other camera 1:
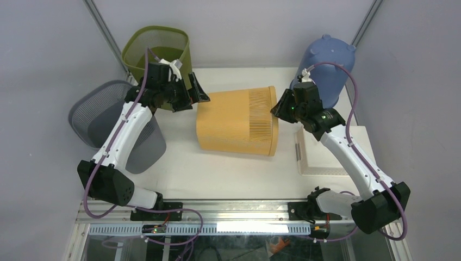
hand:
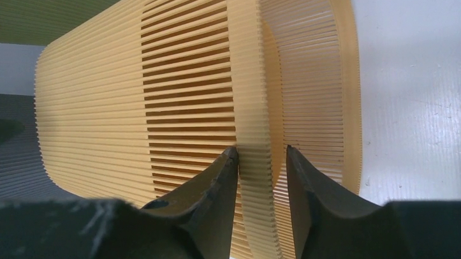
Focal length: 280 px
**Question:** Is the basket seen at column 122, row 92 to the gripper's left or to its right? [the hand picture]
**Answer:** left

